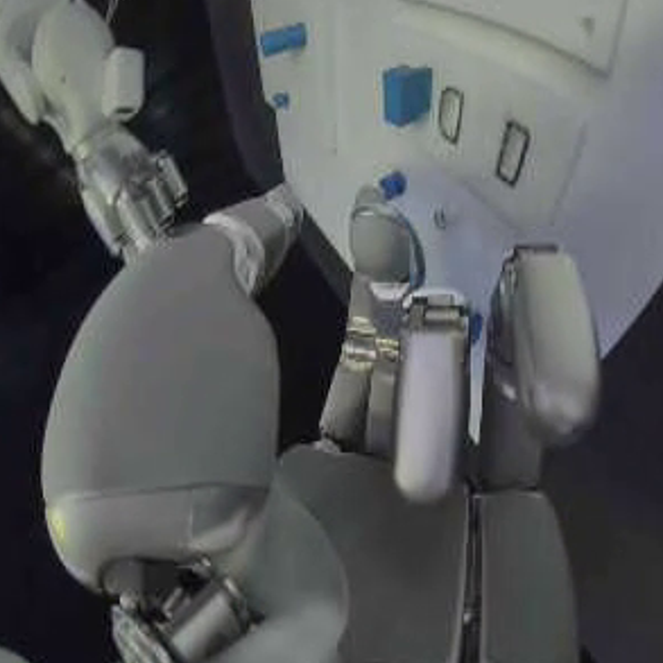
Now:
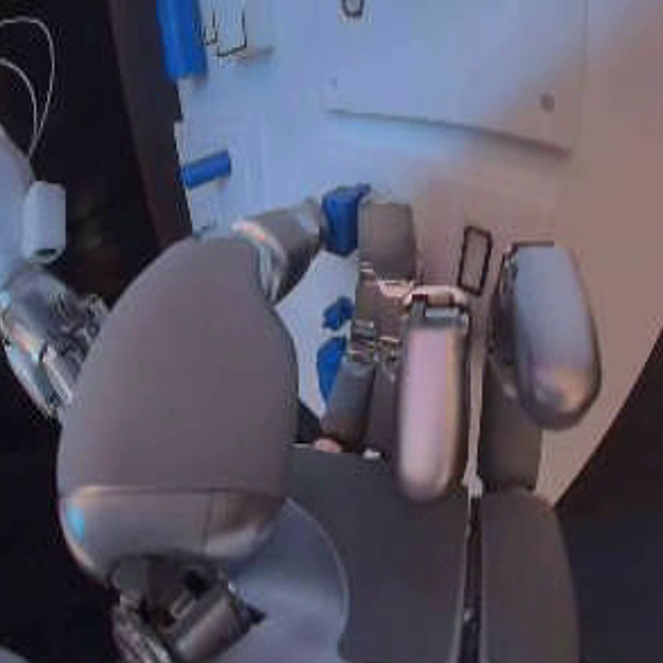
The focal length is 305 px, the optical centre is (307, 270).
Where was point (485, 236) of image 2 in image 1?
[524, 133]
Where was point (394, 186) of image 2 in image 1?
[451, 73]
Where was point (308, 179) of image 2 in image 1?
[377, 58]
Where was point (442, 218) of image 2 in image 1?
[489, 110]
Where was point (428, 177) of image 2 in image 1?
[482, 71]
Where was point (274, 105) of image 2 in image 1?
out of view
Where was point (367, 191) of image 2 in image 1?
[429, 74]
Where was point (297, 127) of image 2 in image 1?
[370, 7]
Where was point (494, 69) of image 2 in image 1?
out of view
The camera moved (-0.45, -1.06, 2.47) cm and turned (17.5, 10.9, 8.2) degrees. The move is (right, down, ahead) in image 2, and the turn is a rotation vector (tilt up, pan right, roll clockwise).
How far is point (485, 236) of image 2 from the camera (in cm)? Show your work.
Same point in image 1: (524, 133)
Lens distortion: too large to triangulate
Estimated depth ≈ 10.6 cm
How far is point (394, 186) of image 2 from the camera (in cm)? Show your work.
Same point in image 1: (451, 73)
Lens distortion: too large to triangulate
Estimated depth ≈ 13.3 cm
